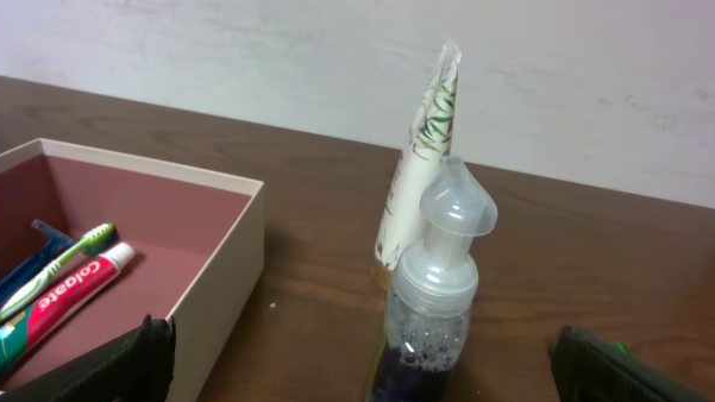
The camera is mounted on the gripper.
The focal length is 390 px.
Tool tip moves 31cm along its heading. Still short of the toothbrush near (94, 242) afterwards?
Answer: no
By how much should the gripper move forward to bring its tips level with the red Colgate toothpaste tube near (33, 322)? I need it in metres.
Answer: 0.123m
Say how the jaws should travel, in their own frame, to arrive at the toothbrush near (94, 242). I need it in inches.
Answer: left 8.5in / down 3.1in / forward 7.8in
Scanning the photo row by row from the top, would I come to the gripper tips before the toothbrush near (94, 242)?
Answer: no
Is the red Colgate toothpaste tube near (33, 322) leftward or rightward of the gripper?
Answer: left
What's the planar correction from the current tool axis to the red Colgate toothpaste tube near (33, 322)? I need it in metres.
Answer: left 0.214m / down 0.097m
